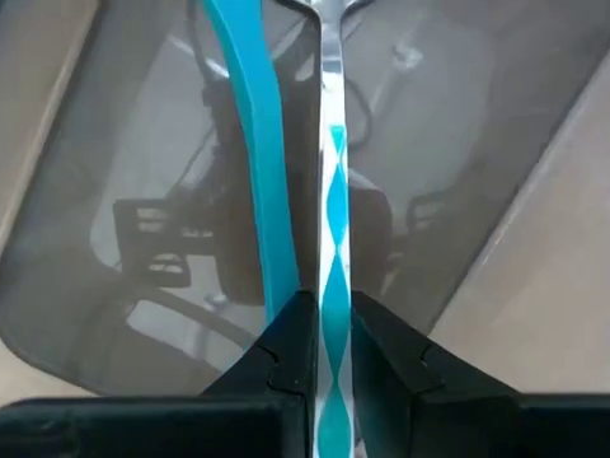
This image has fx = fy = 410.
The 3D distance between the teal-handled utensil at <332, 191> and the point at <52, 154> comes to three inches.
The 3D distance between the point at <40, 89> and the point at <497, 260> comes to five inches.
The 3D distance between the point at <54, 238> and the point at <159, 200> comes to one inch.
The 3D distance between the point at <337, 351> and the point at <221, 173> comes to two inches.
